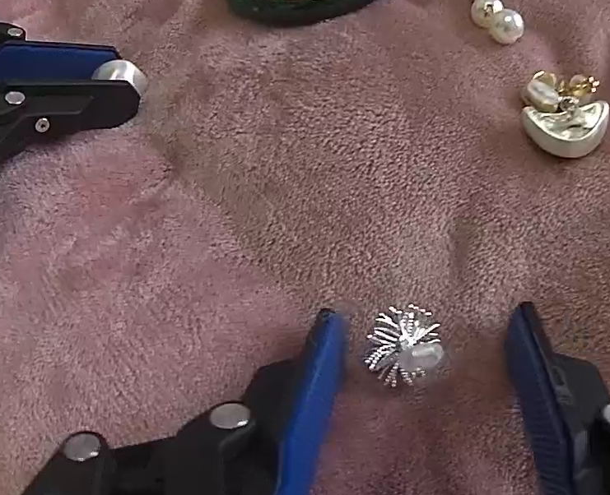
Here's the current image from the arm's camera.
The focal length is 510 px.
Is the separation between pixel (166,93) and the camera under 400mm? yes
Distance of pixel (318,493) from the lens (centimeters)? 10.4cm
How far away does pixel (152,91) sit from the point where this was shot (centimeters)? 17.1cm
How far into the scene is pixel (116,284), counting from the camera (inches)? 5.2in
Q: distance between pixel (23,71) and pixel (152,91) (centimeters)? 5.9cm
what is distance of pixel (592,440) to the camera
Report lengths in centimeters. 6.4cm
